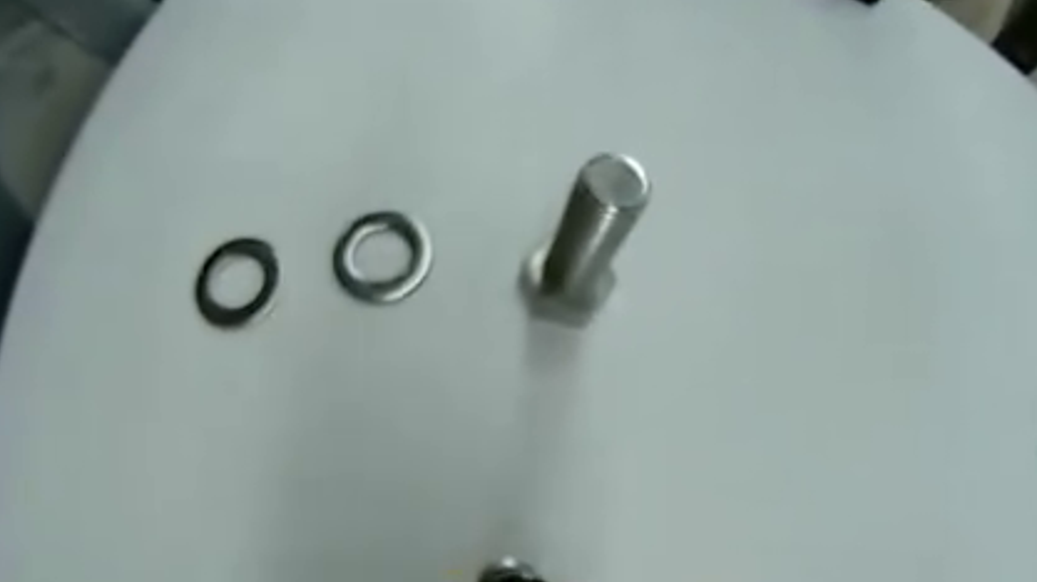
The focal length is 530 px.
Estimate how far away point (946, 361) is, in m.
0.20
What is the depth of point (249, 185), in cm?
18.7
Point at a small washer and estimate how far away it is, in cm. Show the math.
Position in the image: (386, 292)
Edge pixels: (334, 257), (431, 257)
Size in pixels = 431 - 334 = 97 px
Physical size ~ 3.5 cm
Depth = focal length * physical size / size in pixels = 530 * 3.5 / 97 = 19.1 cm
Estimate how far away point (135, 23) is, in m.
0.22
